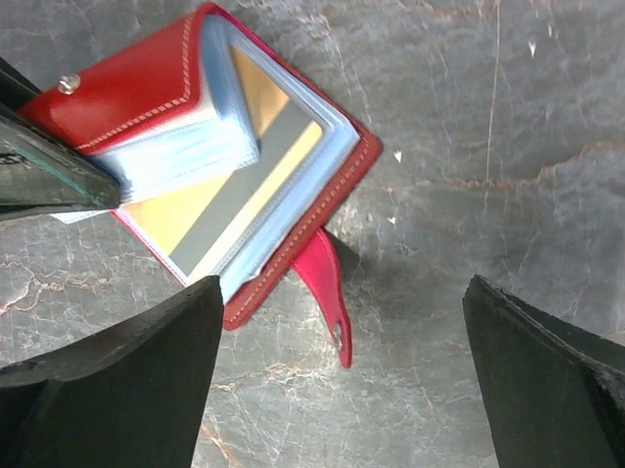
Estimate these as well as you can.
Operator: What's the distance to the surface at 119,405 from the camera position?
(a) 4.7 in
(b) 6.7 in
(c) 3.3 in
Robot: (c)
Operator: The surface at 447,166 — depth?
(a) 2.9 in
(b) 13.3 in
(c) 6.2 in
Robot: (c)
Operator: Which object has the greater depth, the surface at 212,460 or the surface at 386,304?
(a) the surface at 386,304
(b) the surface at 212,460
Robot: (b)
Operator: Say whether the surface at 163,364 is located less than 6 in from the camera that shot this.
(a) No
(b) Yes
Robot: (b)
